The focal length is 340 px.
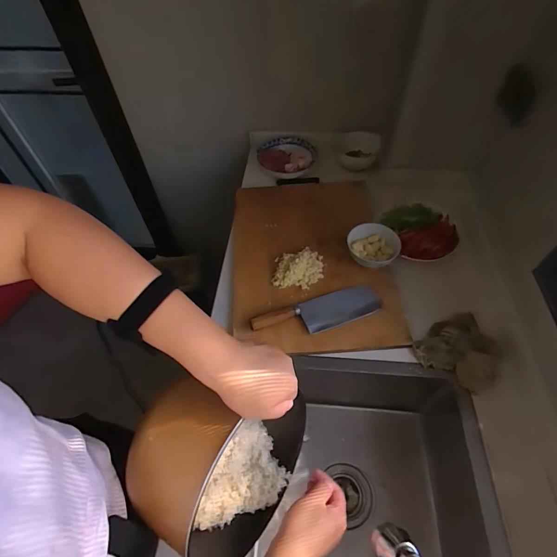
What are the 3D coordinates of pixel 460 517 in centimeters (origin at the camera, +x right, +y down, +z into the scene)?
(38.5, 50.7, 71.9)

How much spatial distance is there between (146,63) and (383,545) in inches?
52.00

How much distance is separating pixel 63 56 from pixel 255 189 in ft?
2.580

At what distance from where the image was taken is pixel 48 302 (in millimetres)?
1488

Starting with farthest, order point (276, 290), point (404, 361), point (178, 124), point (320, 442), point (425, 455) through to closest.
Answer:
point (178, 124), point (320, 442), point (425, 455), point (276, 290), point (404, 361)

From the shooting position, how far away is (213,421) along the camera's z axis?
1.217 ft

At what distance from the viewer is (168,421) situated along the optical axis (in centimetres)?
38.4

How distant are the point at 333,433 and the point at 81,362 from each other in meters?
1.228

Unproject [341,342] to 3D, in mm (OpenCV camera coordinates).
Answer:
(123, 125, 664)

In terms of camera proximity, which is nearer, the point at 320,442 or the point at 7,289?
the point at 320,442

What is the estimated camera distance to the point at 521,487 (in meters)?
0.542

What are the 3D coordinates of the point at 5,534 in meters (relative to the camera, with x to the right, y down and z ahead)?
(-0.162, 0.151, 0.201)

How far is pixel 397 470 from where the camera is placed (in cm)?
85.2

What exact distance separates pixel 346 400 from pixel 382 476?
275mm

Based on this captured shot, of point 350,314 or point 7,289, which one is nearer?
point 350,314

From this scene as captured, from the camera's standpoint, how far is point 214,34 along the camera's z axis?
985 millimetres

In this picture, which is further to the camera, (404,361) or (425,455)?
(425,455)

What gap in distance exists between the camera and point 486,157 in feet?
2.553

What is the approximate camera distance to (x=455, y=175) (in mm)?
822

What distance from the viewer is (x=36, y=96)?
3.964 feet

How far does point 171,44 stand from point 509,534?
4.448ft

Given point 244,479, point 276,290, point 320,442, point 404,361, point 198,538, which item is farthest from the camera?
point 320,442

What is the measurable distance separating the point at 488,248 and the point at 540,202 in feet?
0.475
